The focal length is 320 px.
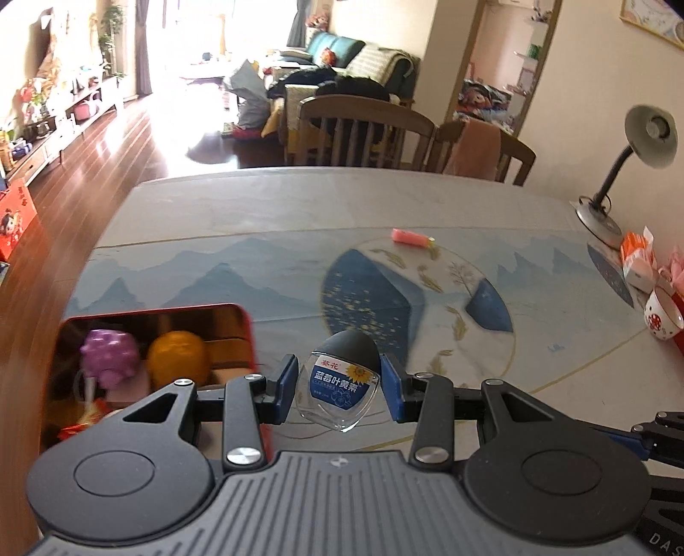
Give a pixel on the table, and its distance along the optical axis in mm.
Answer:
(256, 213), 432 mm

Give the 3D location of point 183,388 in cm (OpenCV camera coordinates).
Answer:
(-5.0, 3.3, 9.2)

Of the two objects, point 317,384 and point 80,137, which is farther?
point 80,137

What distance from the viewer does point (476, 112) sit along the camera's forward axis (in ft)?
9.12

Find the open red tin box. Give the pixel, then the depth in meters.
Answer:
[240, 312], 0.245 meters

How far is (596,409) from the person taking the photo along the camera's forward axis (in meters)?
0.28

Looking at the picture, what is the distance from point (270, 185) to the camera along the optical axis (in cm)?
48.7

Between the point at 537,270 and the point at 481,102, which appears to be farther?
the point at 481,102

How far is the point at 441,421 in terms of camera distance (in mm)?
75

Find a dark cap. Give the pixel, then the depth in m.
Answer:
(350, 346), 0.153 m

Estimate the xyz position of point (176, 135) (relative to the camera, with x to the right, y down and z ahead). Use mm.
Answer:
(-1390, -1310, 2310)

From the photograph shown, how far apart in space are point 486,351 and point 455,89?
7.013 feet

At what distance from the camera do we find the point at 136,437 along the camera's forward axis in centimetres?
5.8

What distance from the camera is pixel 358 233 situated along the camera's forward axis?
0.43m

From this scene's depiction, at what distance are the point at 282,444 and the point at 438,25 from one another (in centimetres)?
222.7

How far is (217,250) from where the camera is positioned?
37.2 cm

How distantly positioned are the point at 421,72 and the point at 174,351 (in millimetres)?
2137

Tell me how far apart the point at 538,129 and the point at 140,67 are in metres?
4.50

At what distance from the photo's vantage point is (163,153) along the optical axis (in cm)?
204.8

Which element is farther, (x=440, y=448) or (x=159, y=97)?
(x=159, y=97)
